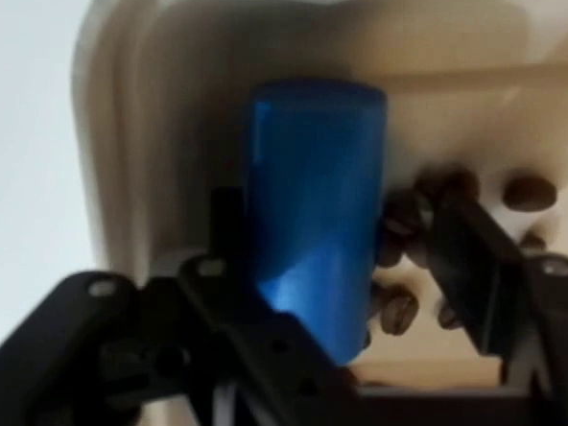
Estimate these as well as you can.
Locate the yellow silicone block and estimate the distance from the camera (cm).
Yellow silicone block not found.

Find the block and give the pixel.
316,182

